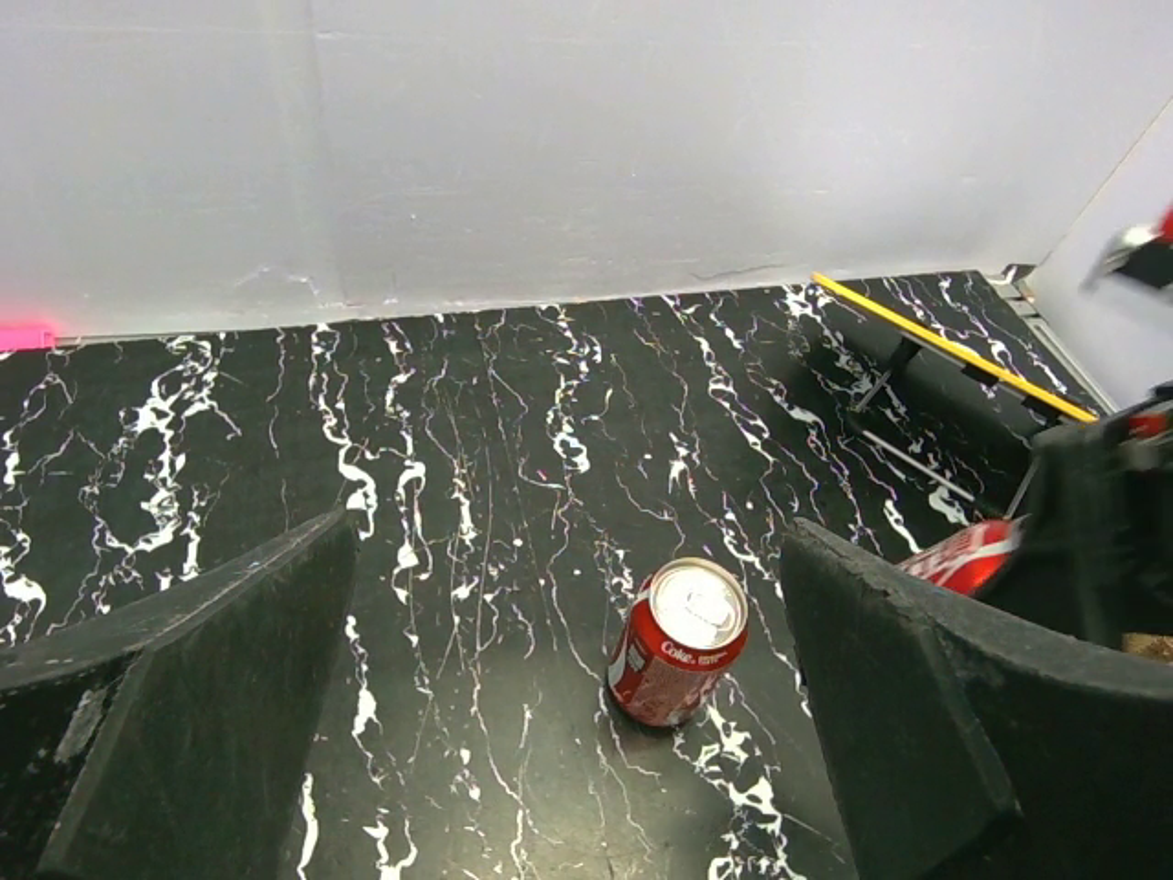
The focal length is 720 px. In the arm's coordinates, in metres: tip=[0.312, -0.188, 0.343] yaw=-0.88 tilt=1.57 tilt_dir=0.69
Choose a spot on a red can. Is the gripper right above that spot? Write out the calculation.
Red can: pixel (686, 631)
Spot straight below the gripper: (490, 855)
Error right in the image ≈ 0.090 m
Error up in the image ≈ 0.085 m
Image right, in the arm's axes = (cos(yaw), sin(yaw)) = (cos(-0.88), sin(-0.88)) = (0.637, -0.771)
Image up, in the arm's axes = (-sin(yaw), cos(yaw)) = (0.771, 0.637)
Move = error right × image right + error up × image up = 0.090 × (0.637, -0.771) + 0.085 × (0.771, 0.637) = (0.123, -0.015) m
Goal = tip + move = (0.312, -0.188) + (0.123, -0.015) = (0.435, -0.203) m
Length of the move = √(0.123² + (-0.015)²) = 0.124 m
Lined up (within 0.02 m)? 0.124 ≥ 0.02, so no
